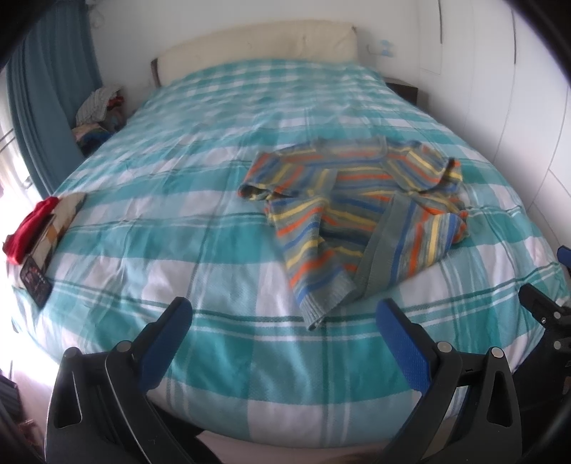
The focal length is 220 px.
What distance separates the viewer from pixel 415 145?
1.420ft

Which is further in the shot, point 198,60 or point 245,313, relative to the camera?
point 198,60

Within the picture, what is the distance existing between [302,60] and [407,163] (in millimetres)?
1387

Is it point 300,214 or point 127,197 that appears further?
point 127,197

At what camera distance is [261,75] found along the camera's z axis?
117.4 cm

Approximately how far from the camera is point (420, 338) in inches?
2.74

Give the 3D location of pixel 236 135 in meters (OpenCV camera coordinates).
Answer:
(-0.135, -0.290, 0.578)

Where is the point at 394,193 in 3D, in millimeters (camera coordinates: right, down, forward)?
(191, -72, 340)

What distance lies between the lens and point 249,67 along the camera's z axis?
3.944ft

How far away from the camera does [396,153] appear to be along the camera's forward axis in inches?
16.79

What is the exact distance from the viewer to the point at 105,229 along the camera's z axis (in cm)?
37.5

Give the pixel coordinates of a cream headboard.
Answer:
[257, 43]

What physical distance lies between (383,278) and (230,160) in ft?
1.32

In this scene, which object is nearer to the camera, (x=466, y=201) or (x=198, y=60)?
(x=466, y=201)

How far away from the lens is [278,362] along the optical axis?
19.9 centimetres

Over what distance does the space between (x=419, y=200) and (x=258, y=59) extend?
1.57 metres

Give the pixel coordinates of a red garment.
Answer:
(30,228)

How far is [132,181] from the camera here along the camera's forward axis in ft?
1.64

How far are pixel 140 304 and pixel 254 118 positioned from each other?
67.0cm

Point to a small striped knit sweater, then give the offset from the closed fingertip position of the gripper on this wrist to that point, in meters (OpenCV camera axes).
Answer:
(357, 218), offset (0.110, -0.061, 0.182)

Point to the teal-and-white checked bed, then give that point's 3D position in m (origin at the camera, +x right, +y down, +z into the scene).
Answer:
(171, 250), at (-0.175, 0.023, 0.316)
